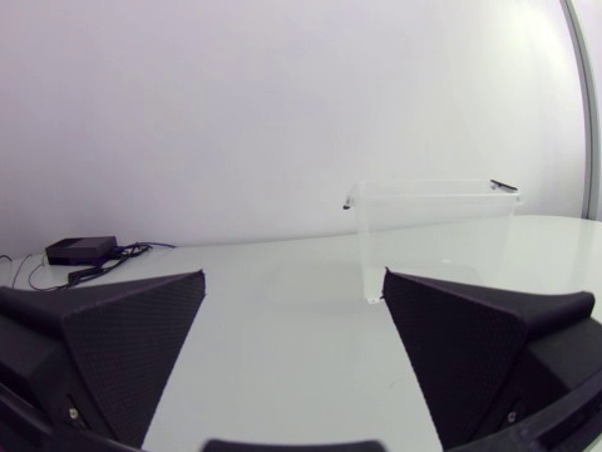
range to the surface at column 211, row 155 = 72 centimeters
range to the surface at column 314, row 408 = 25 centimeters
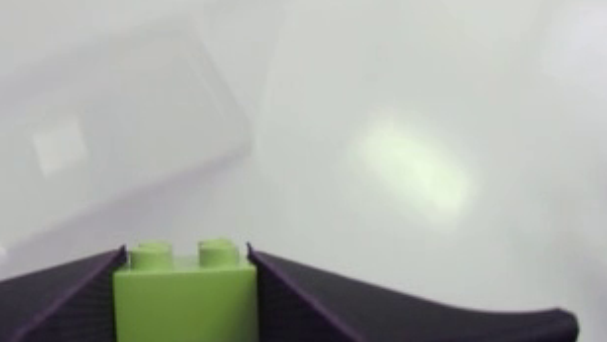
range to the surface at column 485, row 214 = 32 centimeters
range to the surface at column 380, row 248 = 30 centimeters
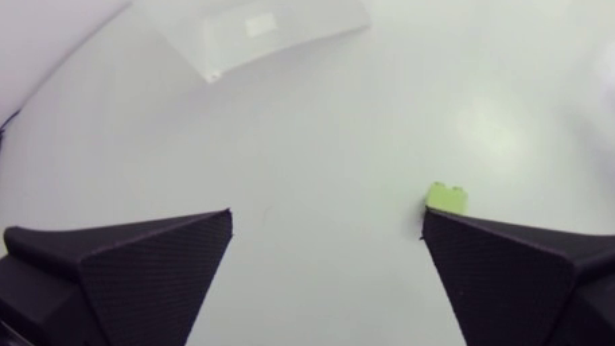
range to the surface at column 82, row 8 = 43 centimeters
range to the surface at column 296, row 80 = 33 centimeters
